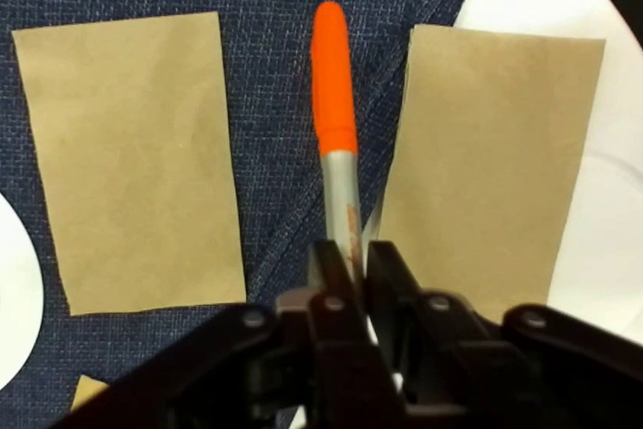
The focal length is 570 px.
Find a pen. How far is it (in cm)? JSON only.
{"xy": [338, 136], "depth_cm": 17.4}
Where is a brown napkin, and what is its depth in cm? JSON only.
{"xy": [500, 88], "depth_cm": 30.2}
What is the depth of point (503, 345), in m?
0.104
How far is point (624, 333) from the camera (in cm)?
35.6
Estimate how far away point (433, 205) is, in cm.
31.9
